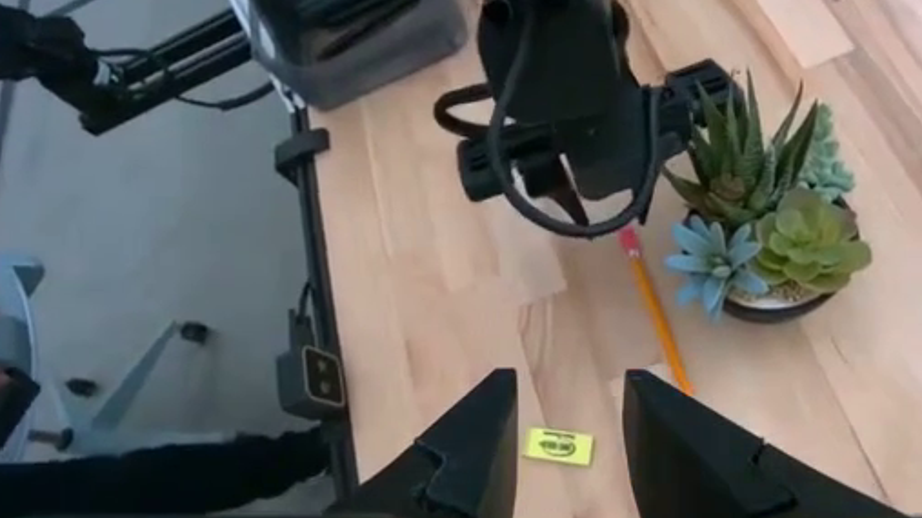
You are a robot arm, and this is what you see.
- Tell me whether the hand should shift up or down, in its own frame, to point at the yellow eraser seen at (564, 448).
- down
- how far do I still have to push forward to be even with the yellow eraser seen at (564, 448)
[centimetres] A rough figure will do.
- 24 centimetres
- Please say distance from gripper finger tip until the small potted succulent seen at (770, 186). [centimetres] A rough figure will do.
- 28 centimetres
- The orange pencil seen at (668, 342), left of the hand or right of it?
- right
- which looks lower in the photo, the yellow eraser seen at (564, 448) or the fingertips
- the yellow eraser seen at (564, 448)
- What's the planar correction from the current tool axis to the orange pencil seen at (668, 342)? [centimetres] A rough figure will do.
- 9 centimetres to the right; 12 centimetres down
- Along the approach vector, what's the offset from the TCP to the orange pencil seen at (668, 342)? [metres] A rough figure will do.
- 0.28 metres
